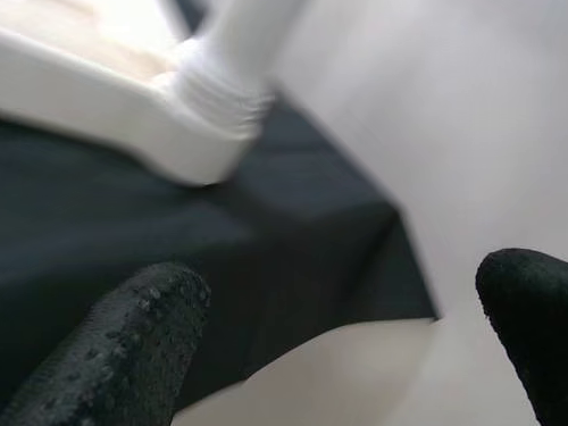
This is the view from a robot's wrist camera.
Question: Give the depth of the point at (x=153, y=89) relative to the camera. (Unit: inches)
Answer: about 9.9 in

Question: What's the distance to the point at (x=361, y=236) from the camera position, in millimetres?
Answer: about 402 mm

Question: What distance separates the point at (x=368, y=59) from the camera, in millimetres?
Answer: about 469 mm

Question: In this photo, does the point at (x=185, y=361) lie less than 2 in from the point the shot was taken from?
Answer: nope

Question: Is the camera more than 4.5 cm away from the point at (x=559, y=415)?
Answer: yep

